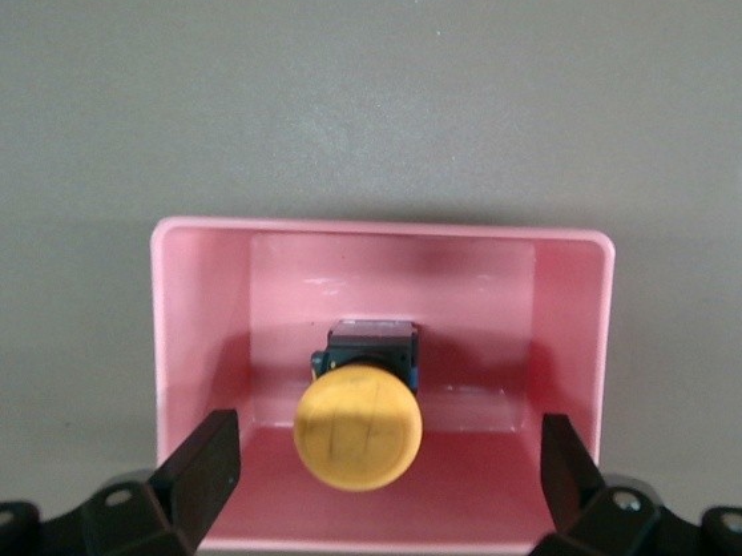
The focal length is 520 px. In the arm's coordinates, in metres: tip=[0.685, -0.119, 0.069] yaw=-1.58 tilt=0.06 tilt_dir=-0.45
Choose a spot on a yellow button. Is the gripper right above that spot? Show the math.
Yellow button: pixel (358, 424)
Going straight down, the gripper lands at: (394, 426)
Offset right in the image: about -0.010 m
Offset up in the image: about 0.006 m
Image right, in the arm's axes = (cos(yaw), sin(yaw)) = (cos(-1.58), sin(-1.58)) = (-0.009, -1.000)
Image up, in the arm's axes = (-sin(yaw), cos(yaw)) = (1.000, -0.009)
Move = offset right * image right + offset up * image up = -0.010 * (-0.009, -1.000) + 0.006 * (1.000, -0.009) = (0.006, 0.010) m
Target = tip + move = (0.685, -0.119) + (0.006, 0.010) = (0.691, -0.109) m
Distance to move = sqrt(0.006^2 + 0.010^2) = 0.012 m
Lined up (within 0.02 m)? 0.012 < 0.02, so yes
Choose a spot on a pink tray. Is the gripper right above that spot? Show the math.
Pink tray: pixel (386, 230)
Going straight down, the gripper lands at: (394, 426)
Offset right in the image: about -0.002 m
Offset up in the image: about 0.062 m
Image right, in the arm's axes = (cos(yaw), sin(yaw)) = (cos(-1.58), sin(-1.58)) = (-0.009, -1.000)
Image up, in the arm's axes = (-sin(yaw), cos(yaw)) = (1.000, -0.009)
Move = offset right * image right + offset up * image up = -0.002 * (-0.009, -1.000) + 0.062 * (1.000, -0.009) = (0.062, 0.001) m
Target = tip + move = (0.685, -0.119) + (0.062, 0.001) = (0.747, -0.118) m
Distance to move = sqrt(0.062^2 + 0.001^2) = 0.062 m
Lined up (within 0.02 m)? 0.062 >= 0.02, so no
